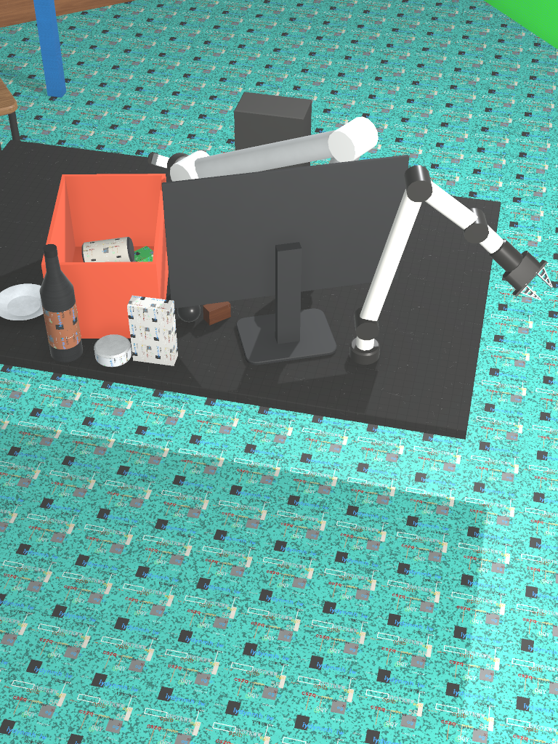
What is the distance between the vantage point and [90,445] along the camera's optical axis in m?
3.47

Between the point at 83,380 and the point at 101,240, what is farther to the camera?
the point at 83,380

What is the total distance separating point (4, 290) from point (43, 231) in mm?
284

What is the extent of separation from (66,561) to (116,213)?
985 mm

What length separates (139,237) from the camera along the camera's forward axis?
2948mm

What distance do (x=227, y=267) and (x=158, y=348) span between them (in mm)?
256

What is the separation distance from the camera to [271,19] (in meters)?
5.71

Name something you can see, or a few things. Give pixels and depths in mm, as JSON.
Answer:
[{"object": "plate", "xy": [21, 302], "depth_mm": 2787}, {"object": "box", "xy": [152, 330], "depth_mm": 2555}]

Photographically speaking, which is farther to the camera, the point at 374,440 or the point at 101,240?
the point at 374,440

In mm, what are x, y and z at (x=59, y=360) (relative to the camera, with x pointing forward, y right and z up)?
(2627, -514, 26)

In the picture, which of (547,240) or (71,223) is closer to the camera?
(71,223)

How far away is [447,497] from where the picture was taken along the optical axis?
3.32 metres

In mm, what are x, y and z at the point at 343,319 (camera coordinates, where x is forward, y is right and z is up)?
(2748, 157, 129)

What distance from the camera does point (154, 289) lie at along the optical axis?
2596 mm

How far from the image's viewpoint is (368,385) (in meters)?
2.57

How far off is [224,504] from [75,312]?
37.34 inches

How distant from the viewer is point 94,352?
104.46 inches

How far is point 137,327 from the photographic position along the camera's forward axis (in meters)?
2.56
